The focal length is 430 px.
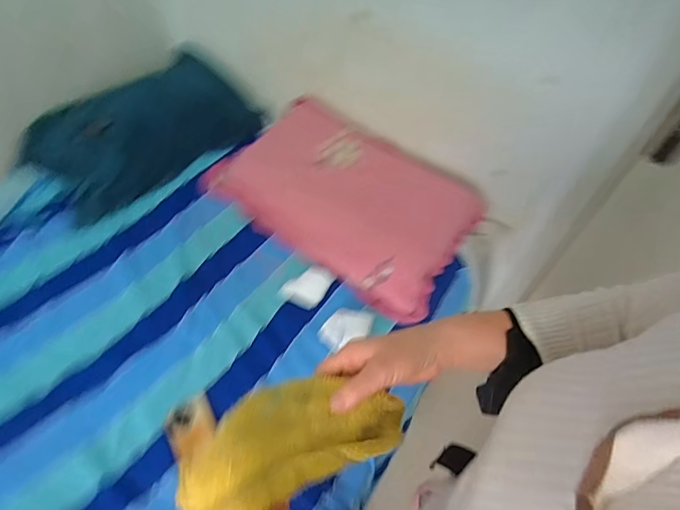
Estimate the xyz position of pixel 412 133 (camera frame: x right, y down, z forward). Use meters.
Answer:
(0.233, -0.388, 1.373)

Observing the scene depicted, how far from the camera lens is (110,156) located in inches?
46.06

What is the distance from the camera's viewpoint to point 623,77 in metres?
1.044

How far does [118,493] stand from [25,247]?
66.6 cm

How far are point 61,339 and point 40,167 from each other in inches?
20.55

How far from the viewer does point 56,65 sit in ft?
5.110

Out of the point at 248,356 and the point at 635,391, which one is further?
the point at 248,356

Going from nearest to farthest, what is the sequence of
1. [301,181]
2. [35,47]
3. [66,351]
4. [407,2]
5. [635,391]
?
[635,391] < [407,2] < [66,351] < [301,181] < [35,47]

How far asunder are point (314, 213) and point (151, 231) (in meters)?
0.423

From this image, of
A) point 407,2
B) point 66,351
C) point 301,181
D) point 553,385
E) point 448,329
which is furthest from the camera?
point 301,181

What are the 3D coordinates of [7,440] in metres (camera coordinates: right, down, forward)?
(-0.599, 0.334, 0.775)

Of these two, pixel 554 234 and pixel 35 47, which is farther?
pixel 35 47

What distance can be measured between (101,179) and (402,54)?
2.865 feet

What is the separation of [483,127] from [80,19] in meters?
1.373

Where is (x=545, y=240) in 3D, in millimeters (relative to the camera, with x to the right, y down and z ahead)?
(586, -40, 1226)

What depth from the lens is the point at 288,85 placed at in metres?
1.352

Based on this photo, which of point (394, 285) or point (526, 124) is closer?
point (394, 285)

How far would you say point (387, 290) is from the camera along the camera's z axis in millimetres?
1013

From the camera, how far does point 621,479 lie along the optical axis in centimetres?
21.1

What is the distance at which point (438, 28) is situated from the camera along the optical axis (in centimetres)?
87.1

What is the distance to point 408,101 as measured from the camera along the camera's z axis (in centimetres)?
122.3

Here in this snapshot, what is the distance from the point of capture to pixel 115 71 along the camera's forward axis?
5.220 feet

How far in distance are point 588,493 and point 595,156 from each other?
1.394 m
